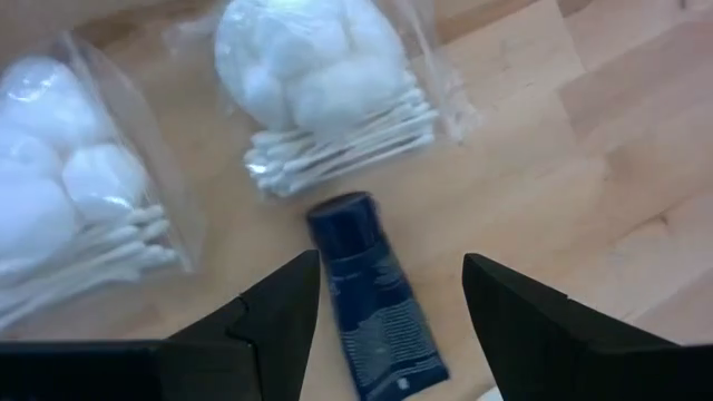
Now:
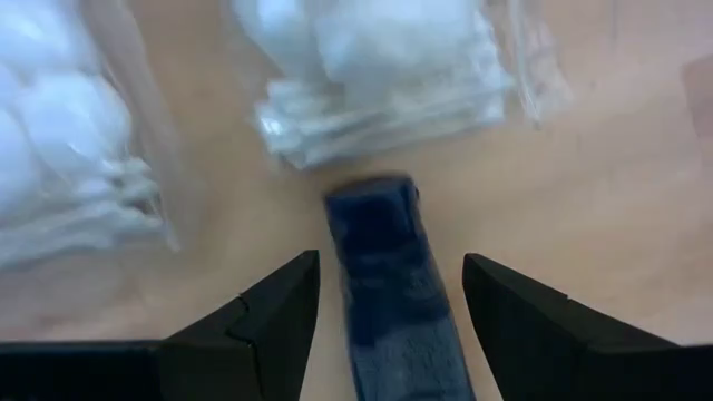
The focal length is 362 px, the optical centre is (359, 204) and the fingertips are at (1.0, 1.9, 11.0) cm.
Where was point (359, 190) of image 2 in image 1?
[332, 207]
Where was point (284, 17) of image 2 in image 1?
[263, 89]
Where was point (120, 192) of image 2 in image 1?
[144, 232]
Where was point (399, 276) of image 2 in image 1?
[370, 270]
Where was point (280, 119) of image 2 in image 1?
[264, 161]
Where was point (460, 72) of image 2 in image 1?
[397, 113]
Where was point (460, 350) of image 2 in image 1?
[426, 323]
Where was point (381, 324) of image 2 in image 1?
[362, 309]
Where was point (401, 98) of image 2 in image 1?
[356, 136]
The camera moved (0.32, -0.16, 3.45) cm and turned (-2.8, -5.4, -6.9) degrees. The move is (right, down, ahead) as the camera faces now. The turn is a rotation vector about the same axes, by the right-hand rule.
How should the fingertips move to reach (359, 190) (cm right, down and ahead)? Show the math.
In image 1: (332, 207)
Lens distortion: small
Corrected for the turn = (332, 207) rotated by (2.8, 5.4, 6.9) degrees = (367, 188)
Shift in x = 367 - 359 = 8 px, too small to triangulate
Estimated depth ~ 11.1 cm
Right of the camera = (x - centre x) * depth / focal length = (359 - 359) * 11.1 / 362 = 0.0 cm
Down from the camera = (y - centre y) * depth / focal length = (190 - 204) * 11.1 / 362 = -0.4 cm
From the fingertips = (right, down, depth) - fingertips = (0.0, -0.4, 11.1) - (1.0, 1.9, 11.0) = (-1.0, -2.3, 0.1) cm
Between the fingers? no
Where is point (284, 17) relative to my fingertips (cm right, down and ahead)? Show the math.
In image 1: (263, 89)
Lens distortion: small
Corrected for the turn = (263, 89) rotated by (2.8, 5.4, 6.9) degrees = (313, 63)
Shift in y = 63 - 17 = 46 px
Pixels from centre = 63 - 204 = -141 px
Depth = (focal length * move down - pixels from centre * move ahead) / shift = (362 * (-0.16) - (-141) * 3.45) / 46 = (-57.92 - (-486.45)) / 46 = 428.53 / 46 = 9.3 cm
Right of the camera = (x - centre x) * depth / focal length = (284 - 359) * 9.3 / 362 = -1.9 cm
Down from the camera = (y - centre y) * depth / focal length = (17 - 204) * 9.3 / 362 = -4.8 cm
From the fingertips = (right, down, depth) - fingertips = (-1.9, -4.8, 9.3) - (1.0, 1.9, 11.0) = (-2.9, -6.7, -1.7) cm
Between the fingers? no
